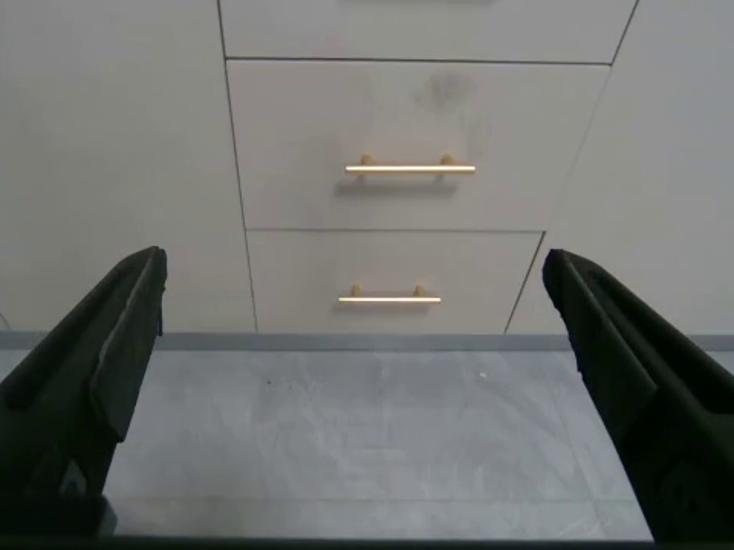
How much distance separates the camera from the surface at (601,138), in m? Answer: The image puts the surface at (601,138) at a depth of 0.646 meters.
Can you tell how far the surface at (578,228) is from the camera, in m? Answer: The depth of the surface at (578,228) is 0.756 meters.
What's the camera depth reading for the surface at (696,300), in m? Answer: The image puts the surface at (696,300) at a depth of 0.919 meters.
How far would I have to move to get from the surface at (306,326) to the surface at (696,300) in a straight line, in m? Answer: The vector from the surface at (306,326) to the surface at (696,300) has a length of 0.680 meters.
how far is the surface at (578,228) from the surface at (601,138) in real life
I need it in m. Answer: The surface at (601,138) and the surface at (578,228) are 0.151 meters apart.
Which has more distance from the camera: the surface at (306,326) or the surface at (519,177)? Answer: Of the surface at (519,177) and the surface at (306,326), the one sitting further away is the surface at (306,326).
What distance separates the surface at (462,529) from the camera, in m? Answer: In this image, the depth of the surface at (462,529) is roughly 0.702 meters.
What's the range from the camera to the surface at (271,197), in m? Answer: The camera sees the surface at (271,197) at a depth of 0.647 meters.
